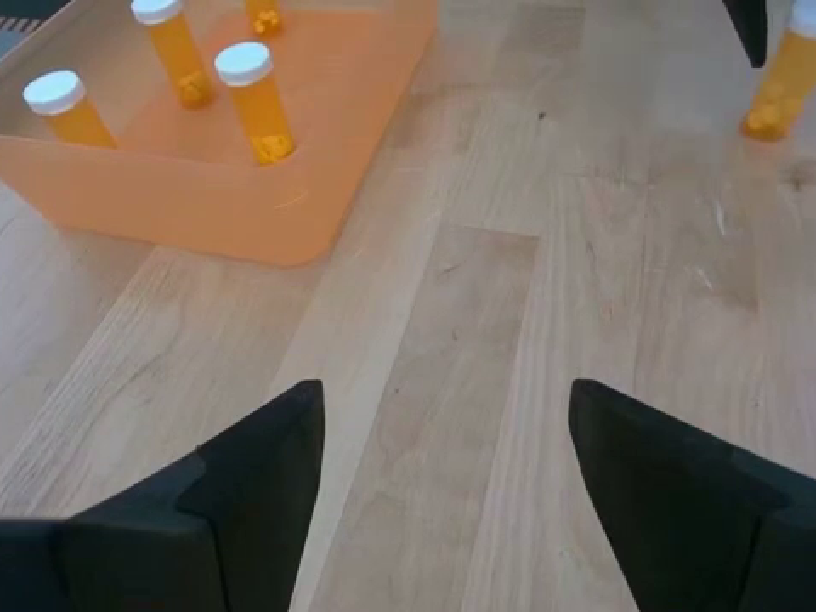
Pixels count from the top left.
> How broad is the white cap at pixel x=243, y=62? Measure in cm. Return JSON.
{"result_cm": 2.6}
